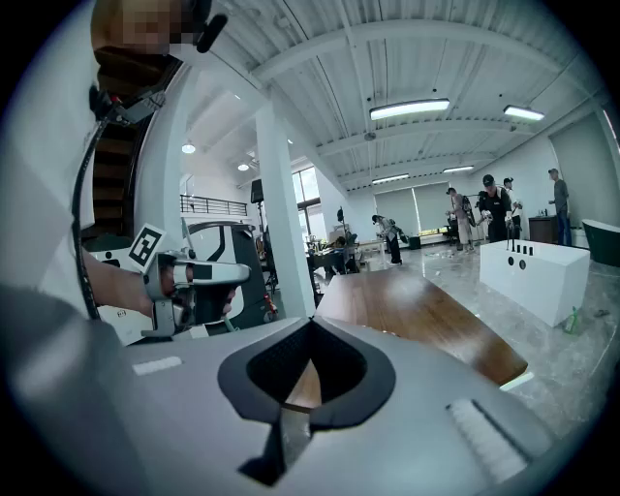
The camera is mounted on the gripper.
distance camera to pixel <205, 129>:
332 centimetres.
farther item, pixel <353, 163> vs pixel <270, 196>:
Pixel <353, 163>.
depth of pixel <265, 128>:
125 centimetres.
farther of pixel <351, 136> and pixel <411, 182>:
Pixel <411, 182>.
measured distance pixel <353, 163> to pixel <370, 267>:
275 centimetres.
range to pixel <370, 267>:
305 centimetres.
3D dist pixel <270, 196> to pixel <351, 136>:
229 centimetres.
